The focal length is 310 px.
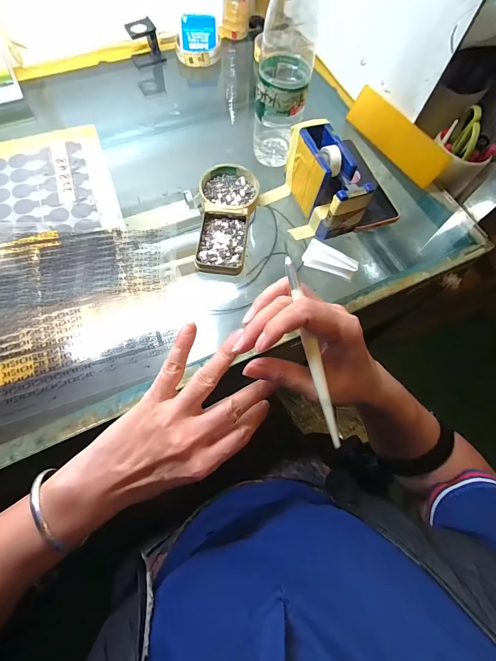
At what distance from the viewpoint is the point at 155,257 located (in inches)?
15.22

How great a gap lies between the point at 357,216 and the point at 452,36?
237 millimetres

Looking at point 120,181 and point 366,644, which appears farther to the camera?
point 120,181

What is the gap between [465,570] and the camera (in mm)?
193

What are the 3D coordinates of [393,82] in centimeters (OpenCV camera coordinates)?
(22.2, -37.9, 47.7)

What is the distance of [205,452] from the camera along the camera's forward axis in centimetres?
21.7

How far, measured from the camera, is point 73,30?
1.778 ft

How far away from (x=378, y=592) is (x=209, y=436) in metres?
0.141

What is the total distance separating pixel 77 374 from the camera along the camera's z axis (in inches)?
12.76

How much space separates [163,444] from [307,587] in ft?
0.425

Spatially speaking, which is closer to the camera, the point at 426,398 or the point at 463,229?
the point at 463,229

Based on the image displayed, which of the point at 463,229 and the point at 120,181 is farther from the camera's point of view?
the point at 120,181

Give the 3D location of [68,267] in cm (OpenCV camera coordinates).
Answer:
(-22.5, -7.9, 37.6)

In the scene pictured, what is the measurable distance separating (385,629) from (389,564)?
0.040m

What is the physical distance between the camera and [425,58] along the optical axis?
1.382 ft

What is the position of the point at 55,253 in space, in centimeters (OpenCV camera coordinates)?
(-24.7, -9.9, 38.4)

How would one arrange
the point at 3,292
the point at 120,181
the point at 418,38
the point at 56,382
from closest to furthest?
1. the point at 56,382
2. the point at 3,292
3. the point at 418,38
4. the point at 120,181

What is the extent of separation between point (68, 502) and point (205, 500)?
0.330 m

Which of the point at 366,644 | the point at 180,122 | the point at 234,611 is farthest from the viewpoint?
the point at 180,122

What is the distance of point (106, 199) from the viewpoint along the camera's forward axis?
42.5 cm

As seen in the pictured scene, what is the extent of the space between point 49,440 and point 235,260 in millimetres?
289

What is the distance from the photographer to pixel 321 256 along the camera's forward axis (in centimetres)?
40.1

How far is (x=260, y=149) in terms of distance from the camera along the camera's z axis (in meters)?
0.464
